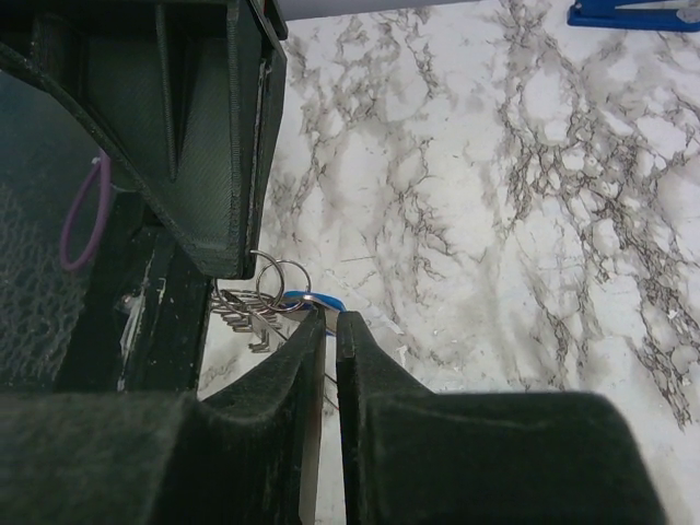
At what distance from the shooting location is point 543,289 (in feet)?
1.23

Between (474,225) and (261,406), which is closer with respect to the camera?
(261,406)

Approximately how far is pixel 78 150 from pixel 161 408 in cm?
59.9

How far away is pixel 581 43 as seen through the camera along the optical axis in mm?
517

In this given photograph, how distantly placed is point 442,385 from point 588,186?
0.25 meters

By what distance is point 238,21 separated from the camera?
11.6cm

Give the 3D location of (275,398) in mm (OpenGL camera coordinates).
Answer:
(-13, -23, -75)

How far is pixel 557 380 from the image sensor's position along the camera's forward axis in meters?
0.34

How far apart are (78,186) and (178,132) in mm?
450

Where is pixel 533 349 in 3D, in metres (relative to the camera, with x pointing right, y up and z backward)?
(0.148, -0.069, -0.350)

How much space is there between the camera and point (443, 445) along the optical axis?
3.2 cm

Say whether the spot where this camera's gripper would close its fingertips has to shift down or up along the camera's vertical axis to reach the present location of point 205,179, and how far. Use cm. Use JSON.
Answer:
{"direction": "up", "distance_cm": 4.4}

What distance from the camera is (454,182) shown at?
1.439ft

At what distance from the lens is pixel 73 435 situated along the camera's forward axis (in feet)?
0.11

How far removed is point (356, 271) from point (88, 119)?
292mm

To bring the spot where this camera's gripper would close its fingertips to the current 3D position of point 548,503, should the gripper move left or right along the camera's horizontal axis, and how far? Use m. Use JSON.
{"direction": "right", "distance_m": 0.020}

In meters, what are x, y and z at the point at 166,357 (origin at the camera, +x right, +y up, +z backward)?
(-0.165, -0.082, -0.382)

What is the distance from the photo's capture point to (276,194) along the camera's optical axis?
45.8 centimetres

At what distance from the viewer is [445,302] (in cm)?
37.8

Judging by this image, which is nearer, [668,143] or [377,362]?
[377,362]

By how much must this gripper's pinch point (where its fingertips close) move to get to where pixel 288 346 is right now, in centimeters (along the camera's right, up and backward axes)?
(-0.9, -0.2, 4.2)

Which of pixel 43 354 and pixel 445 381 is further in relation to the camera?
pixel 43 354

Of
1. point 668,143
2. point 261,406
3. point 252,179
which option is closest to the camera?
point 261,406

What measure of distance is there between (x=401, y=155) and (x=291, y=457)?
0.43m

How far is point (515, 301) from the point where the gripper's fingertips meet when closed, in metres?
0.27

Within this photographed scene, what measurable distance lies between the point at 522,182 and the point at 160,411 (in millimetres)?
448

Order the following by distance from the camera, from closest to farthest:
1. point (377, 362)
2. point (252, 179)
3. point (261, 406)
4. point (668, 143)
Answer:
1. point (261, 406)
2. point (377, 362)
3. point (252, 179)
4. point (668, 143)
